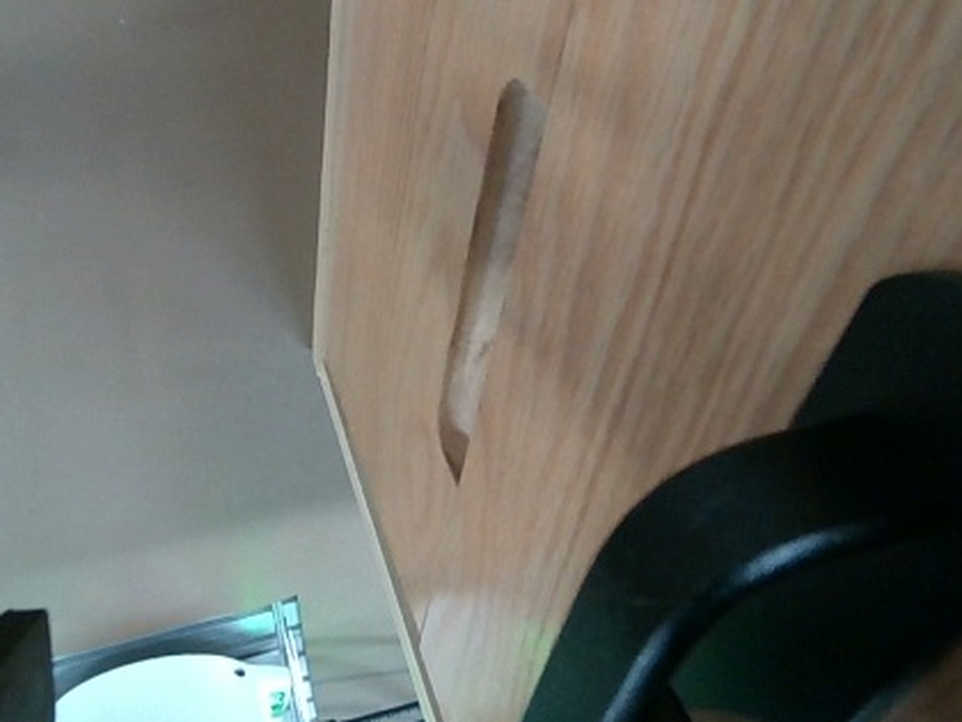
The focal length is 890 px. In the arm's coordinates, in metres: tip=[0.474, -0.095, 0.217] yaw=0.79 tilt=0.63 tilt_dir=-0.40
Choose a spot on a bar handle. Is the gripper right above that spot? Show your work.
Bar handle: at (940, 395)
Going straight down, the gripper lands at: (172, 39)
Gap right in the image ~ 0.068 m
Gap up in the image ~ 0.073 m (as if seen from straight overhead; perspective puts the point's pixel below the landing spot)
Image right, in the arm's axes = (cos(yaw), sin(yaw)) = (cos(0.79), sin(0.79)) = (0.704, 0.710)
Image up, in the arm's axes = (-sin(yaw), cos(yaw)) = (-0.710, 0.704)
Move = gap right * image right + gap up * image up = 0.068 * (0.704, 0.710) + 0.073 * (-0.710, 0.704) = (-0.004, 0.100) m
New position = tip + move = (0.474, -0.095) + (-0.004, 0.100) = (0.470, 0.005) m
Distance to move = sqrt((-0.004)**2 + 0.100**2) = 0.100 m
Lined up (within 0.02 m)? 0.100 >= 0.02, so no
